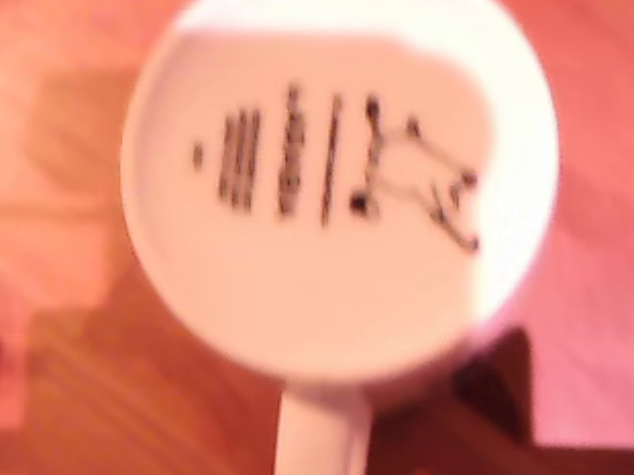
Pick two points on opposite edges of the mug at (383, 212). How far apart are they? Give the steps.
Physical span ≈ 6.7 cm
Edge pixels: (176, 317), (556, 125)
Span in the image = √((556 - 176)² + (317 - 125)²) = 426 px
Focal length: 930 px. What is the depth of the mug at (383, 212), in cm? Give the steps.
Distance = focal length × physical span / span in the image = 930 × 6.7 / 426 = 14.6 cm
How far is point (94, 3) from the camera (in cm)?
24.1
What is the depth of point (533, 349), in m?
0.223
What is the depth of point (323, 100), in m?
0.152
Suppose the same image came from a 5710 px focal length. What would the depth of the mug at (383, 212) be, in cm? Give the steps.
Distance = focal length × physical span / span in the image = 5710 × 6.7 / 426 = 89.8 cm
